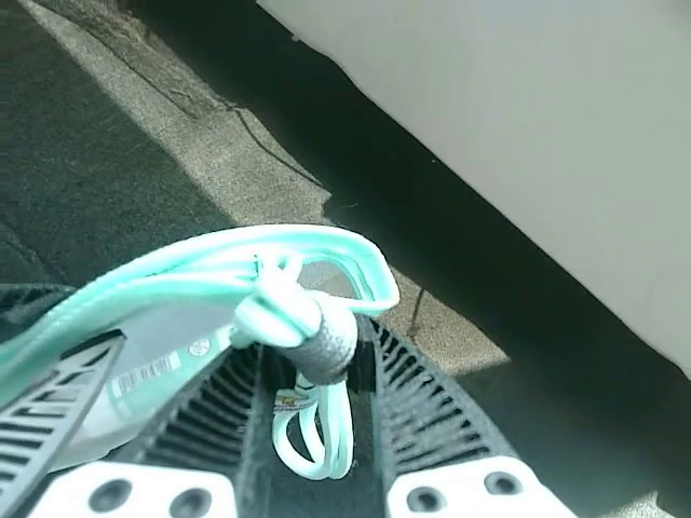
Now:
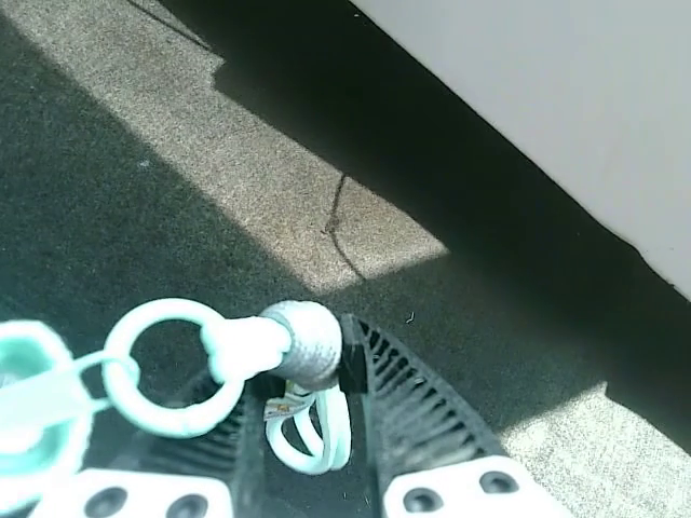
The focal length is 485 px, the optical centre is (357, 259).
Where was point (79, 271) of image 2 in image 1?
hidden
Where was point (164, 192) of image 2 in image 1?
hidden
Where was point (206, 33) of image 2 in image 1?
[320, 175]
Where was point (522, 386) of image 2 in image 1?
[578, 489]
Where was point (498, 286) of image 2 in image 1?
[554, 394]
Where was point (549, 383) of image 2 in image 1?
[603, 488]
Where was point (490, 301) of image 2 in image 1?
[548, 407]
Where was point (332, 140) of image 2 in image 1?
[412, 260]
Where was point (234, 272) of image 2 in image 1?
hidden
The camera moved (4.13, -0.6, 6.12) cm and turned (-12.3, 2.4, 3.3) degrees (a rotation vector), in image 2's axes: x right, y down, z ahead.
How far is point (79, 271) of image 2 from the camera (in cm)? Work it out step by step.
Match in image 1: hidden, so can't triangulate
Depth ≈ 25.7 cm
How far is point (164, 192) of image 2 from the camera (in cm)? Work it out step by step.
Match in image 1: hidden, so can't triangulate
Depth ≈ 27.6 cm
